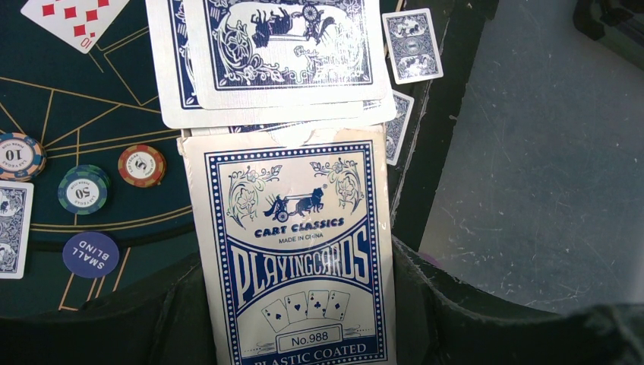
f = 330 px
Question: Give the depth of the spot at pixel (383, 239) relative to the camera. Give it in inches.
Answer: It's 4.4 inches away.

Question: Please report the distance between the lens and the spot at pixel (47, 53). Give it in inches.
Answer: Around 12.0 inches.

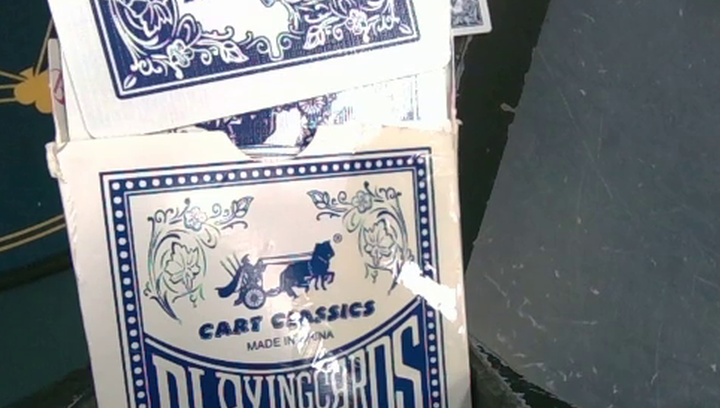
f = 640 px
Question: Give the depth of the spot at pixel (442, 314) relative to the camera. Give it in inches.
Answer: It's 4.4 inches away.

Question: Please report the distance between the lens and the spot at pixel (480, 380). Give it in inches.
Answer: Around 4.4 inches.

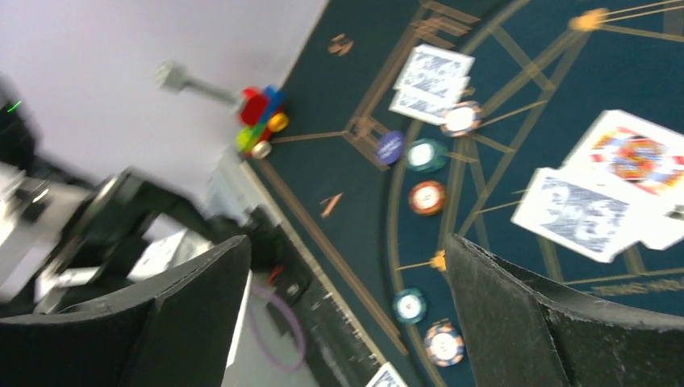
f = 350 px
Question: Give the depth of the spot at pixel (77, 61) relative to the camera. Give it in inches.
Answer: It's 21.1 inches away.

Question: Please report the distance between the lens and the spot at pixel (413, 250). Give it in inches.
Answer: Around 17.5 inches.

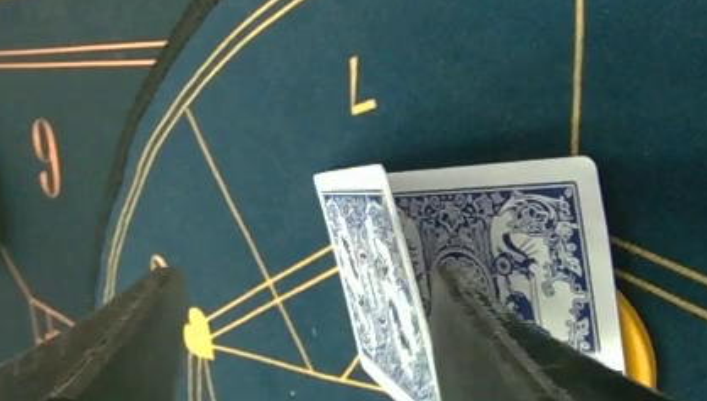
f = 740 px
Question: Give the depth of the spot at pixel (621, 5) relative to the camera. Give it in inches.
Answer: It's 6.0 inches away.

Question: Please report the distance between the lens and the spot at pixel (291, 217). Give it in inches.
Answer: Around 9.7 inches.

